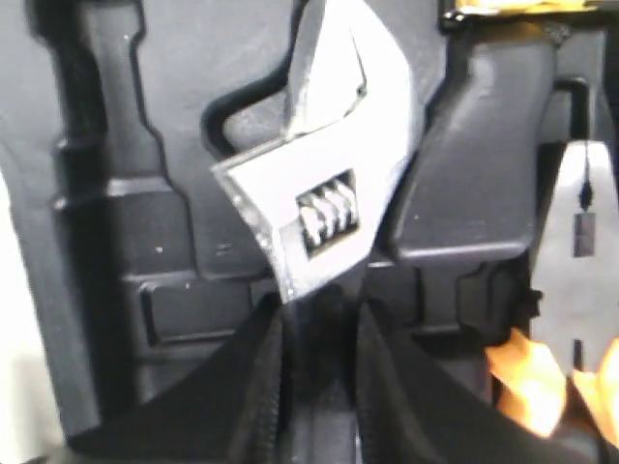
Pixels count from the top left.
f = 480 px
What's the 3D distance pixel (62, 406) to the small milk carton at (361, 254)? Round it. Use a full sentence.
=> I don't see the small milk carton anywhere in the frame.
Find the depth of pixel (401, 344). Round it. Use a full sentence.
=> The camera sees pixel (401, 344) at a depth of 9 cm.
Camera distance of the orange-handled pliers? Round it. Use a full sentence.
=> The distance between the lens and the orange-handled pliers is 12 cm.
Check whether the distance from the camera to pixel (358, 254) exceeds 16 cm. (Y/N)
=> N.
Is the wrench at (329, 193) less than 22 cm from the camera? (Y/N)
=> Y.
